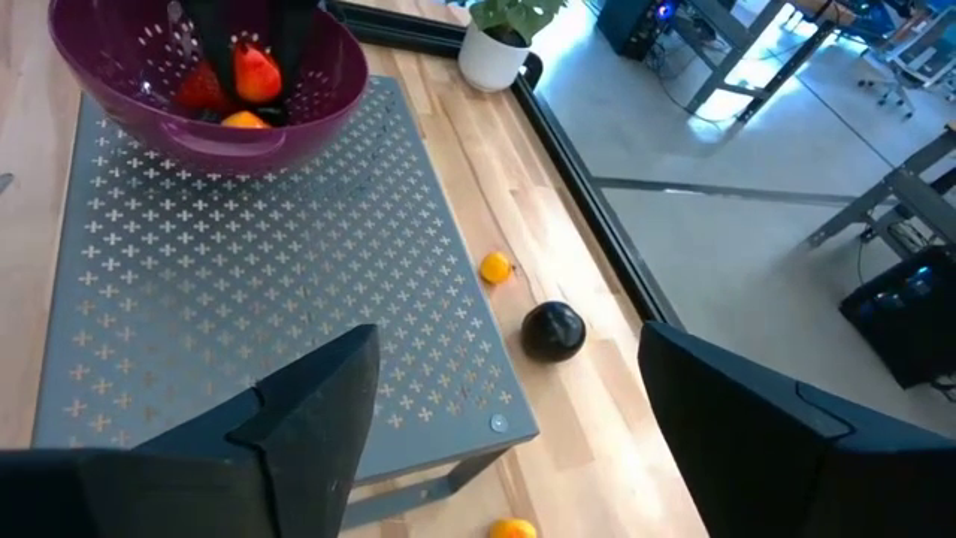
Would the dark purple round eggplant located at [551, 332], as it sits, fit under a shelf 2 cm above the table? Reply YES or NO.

NO

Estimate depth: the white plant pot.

69 cm

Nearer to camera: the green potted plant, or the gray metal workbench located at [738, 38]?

the green potted plant

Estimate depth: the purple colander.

27 cm

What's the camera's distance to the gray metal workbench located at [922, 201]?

225 cm

